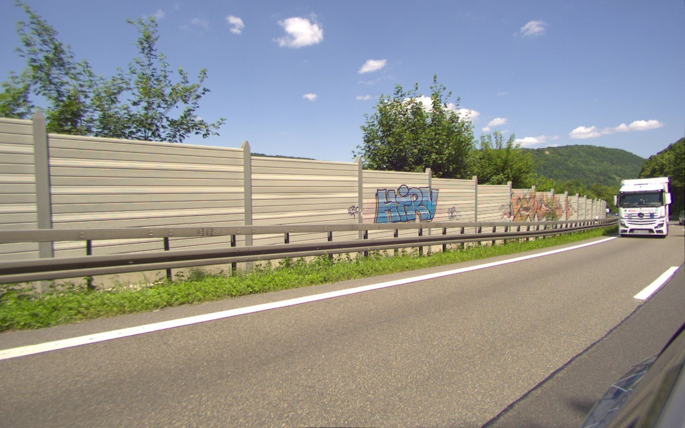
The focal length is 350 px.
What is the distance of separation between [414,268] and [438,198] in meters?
5.61

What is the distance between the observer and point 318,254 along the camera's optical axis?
8.55 m

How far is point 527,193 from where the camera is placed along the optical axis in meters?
21.2

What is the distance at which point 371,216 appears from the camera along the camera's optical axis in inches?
472

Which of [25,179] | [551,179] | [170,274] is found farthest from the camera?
[551,179]

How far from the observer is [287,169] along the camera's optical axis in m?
9.77

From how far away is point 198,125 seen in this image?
1012 centimetres

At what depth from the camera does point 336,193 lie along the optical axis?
1099 centimetres

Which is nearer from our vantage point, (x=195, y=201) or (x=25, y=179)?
(x=25, y=179)

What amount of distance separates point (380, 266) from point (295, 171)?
3459mm

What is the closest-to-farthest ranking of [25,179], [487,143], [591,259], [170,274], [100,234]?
[100,234]
[25,179]
[170,274]
[591,259]
[487,143]

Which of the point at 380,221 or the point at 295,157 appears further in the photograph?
the point at 380,221

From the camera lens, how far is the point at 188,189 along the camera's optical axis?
8.09 meters

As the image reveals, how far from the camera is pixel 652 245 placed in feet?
54.7

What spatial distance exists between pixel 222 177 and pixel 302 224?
2622 millimetres

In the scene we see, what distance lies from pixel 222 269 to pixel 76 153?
148 inches

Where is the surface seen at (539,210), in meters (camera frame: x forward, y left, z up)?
(22.77, -12.94, -0.02)

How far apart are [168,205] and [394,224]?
6.17 metres

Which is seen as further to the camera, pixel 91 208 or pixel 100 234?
pixel 91 208

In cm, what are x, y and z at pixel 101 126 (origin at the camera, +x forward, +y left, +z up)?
(906, 605, 205)

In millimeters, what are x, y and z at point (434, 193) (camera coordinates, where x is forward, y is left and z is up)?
(14478, -3941, 668)

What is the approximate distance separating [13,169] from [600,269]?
13.5 metres

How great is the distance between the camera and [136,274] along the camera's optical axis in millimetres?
7403
